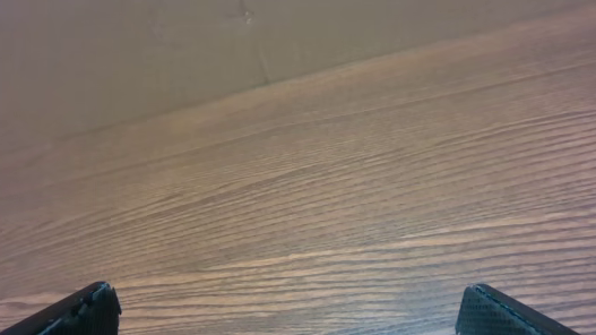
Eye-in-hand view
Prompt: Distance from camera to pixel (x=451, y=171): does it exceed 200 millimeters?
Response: yes

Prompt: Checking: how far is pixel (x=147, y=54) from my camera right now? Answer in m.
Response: About 0.590 meters.

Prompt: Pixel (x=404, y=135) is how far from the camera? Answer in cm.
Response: It's roughly 41.0 centimeters from the lens.

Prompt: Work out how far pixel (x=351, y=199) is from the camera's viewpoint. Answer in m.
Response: The camera is 0.352 meters from pixel (x=351, y=199).

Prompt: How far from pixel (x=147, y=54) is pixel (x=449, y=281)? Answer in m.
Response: Estimated: 0.550 meters.

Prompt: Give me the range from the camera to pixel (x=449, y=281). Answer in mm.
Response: It's 261 millimeters away.

